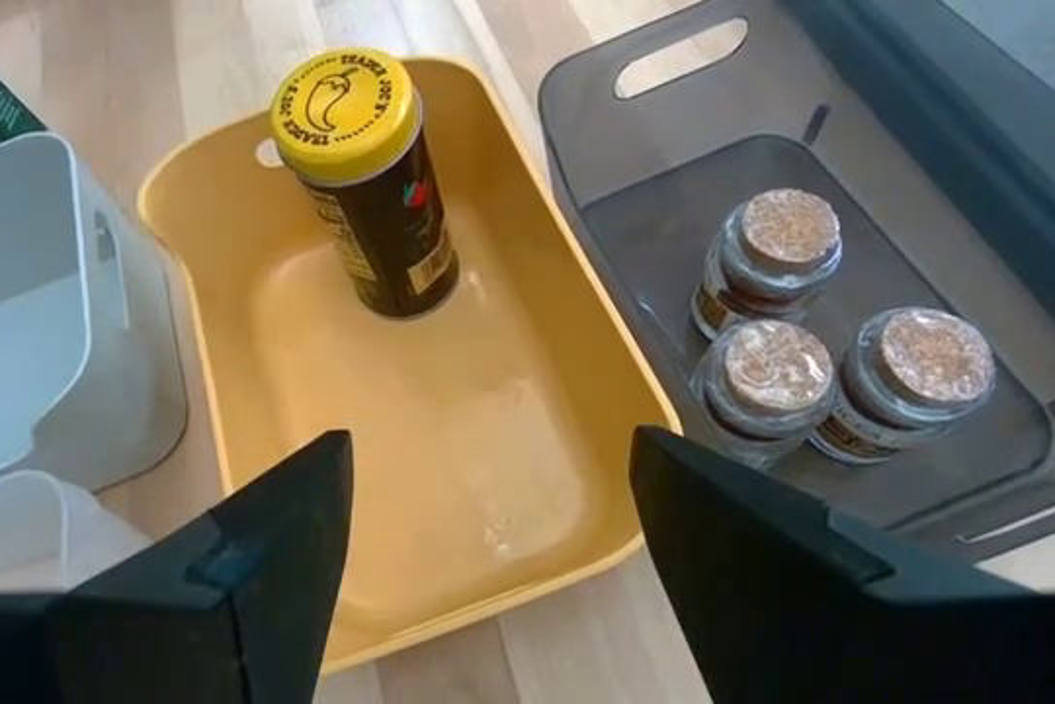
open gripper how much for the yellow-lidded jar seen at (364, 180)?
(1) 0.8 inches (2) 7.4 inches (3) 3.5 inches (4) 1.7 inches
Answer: (4)
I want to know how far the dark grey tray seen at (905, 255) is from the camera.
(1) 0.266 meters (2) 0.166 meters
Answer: (1)
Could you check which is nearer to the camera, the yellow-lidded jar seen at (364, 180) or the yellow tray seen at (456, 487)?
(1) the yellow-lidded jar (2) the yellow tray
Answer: (1)
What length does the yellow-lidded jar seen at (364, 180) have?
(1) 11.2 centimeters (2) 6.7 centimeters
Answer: (1)
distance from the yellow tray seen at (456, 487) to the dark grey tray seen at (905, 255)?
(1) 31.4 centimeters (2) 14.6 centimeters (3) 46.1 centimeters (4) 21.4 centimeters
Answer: (4)
